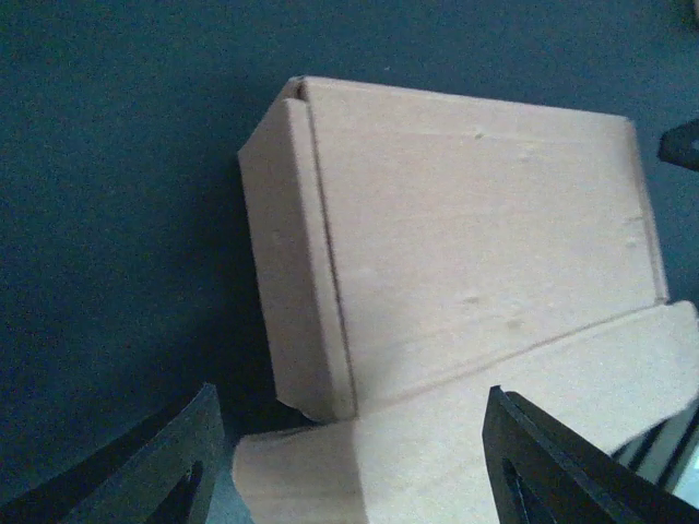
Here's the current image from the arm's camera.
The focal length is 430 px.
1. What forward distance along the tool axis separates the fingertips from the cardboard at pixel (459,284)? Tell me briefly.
The cardboard at pixel (459,284): 48 mm.
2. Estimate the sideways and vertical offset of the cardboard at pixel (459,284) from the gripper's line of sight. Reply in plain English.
33 mm right and 7 mm up to line up with the cardboard at pixel (459,284).
